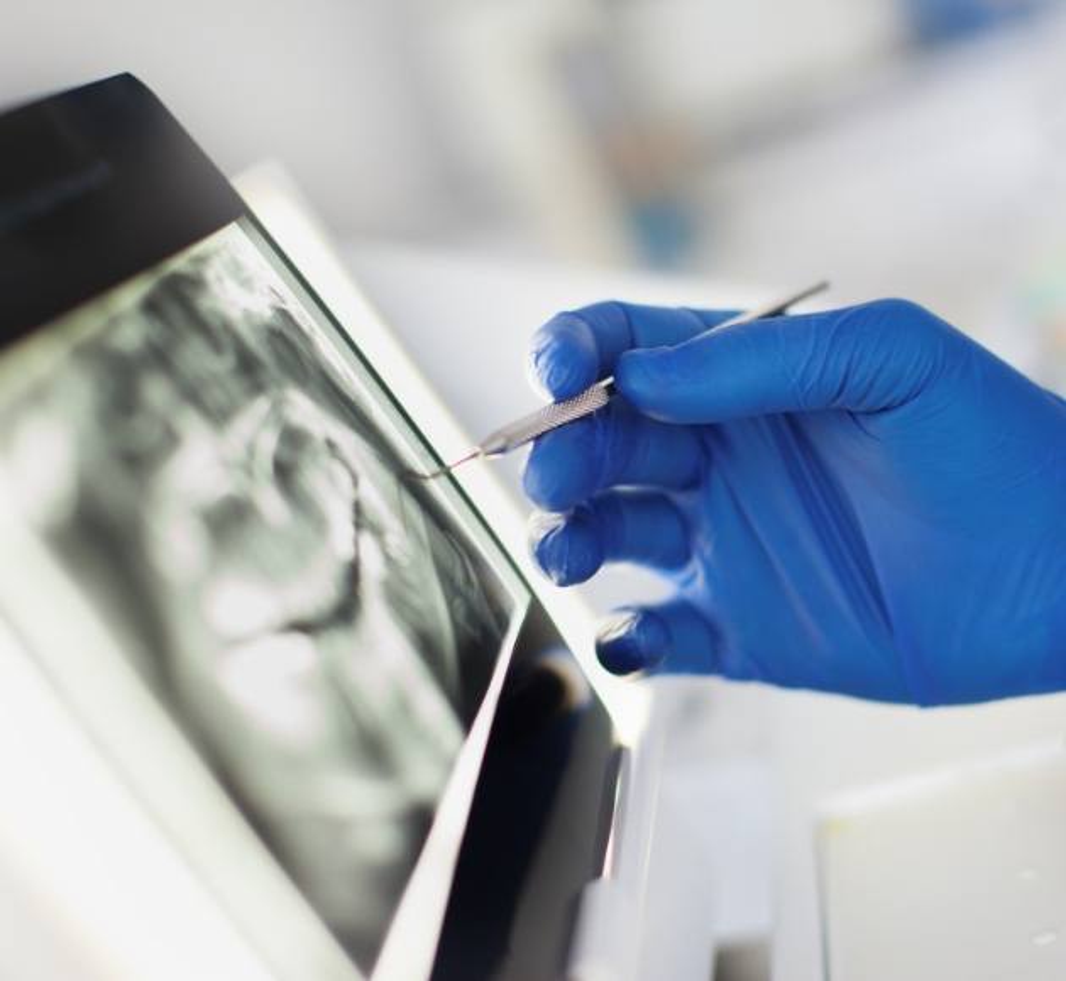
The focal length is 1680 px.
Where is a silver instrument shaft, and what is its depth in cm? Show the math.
Location: (594, 394)
Opposite edges: (428, 479), (828, 283)
Size in pixels = √((828 − 428)² + (479 − 283)²) = 445 px
Real size ≈ 10.0 cm
Depth = focal length × real size ÷ size in pixels = 1680 × 10.0 ÷ 445 = 37.8 cm
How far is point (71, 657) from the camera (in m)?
0.278
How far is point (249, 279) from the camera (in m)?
0.355
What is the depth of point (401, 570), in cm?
35.8
